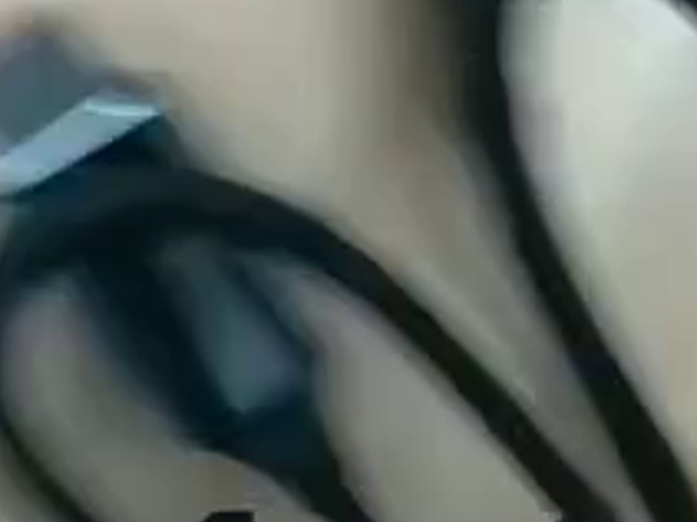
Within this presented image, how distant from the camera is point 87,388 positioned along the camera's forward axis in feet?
0.384

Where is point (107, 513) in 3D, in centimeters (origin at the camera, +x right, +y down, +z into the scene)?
(-2.8, 2.9, 12.0)

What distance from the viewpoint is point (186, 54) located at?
11.6 centimetres

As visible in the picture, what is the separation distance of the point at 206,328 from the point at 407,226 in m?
0.032

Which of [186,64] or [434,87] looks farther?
[434,87]

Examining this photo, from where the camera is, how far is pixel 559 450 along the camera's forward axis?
159mm

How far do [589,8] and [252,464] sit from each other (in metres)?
0.076

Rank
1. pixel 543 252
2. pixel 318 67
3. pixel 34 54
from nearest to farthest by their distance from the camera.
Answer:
1. pixel 34 54
2. pixel 318 67
3. pixel 543 252

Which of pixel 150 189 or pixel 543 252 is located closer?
pixel 150 189

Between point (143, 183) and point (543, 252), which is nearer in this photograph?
point (143, 183)

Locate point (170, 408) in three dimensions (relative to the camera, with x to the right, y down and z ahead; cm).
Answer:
(-2.0, 1.7, 12.0)

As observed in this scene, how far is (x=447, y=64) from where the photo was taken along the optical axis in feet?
0.452

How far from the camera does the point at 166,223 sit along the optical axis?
116mm

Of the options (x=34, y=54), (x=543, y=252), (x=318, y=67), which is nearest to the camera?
(x=34, y=54)

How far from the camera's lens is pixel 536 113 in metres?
0.147

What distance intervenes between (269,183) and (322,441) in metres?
0.033

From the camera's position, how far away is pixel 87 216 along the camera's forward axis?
0.111m

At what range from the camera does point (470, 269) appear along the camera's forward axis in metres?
0.146

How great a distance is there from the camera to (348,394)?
13.8cm

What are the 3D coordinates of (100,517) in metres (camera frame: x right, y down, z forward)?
(-0.028, 0.029, 0.119)

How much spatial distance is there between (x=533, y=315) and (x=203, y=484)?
5.5cm

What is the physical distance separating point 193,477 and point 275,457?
0.40 inches

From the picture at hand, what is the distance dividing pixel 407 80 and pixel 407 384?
0.039 metres
